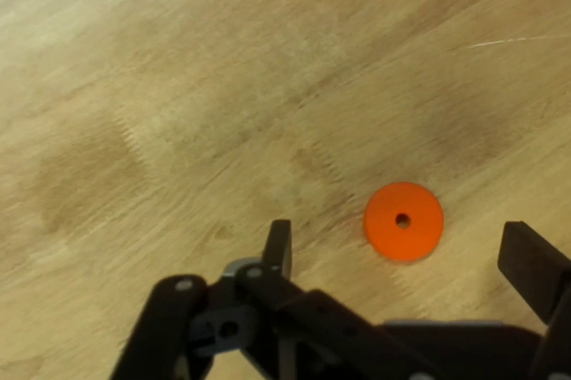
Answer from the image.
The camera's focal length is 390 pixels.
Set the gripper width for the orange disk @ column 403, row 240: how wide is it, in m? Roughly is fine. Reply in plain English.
A grasp on the orange disk @ column 403, row 240 requires a jaw opening of about 0.04 m.
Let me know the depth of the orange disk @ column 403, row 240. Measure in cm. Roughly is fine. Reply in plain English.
From the viewpoint of this photo, the orange disk @ column 403, row 240 is 19 cm away.
